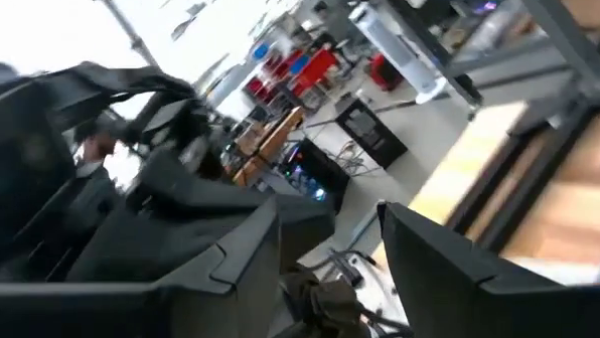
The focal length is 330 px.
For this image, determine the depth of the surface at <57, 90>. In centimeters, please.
Around 13.4 centimeters.
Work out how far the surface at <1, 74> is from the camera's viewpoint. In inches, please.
Around 4.7 inches.
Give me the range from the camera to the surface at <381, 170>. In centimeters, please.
Around 248.4 centimeters.
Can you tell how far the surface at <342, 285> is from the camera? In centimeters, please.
Around 32.9 centimeters.
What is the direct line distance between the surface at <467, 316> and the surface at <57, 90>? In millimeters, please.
Around 163 millimeters.
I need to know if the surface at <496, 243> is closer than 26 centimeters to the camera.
No.
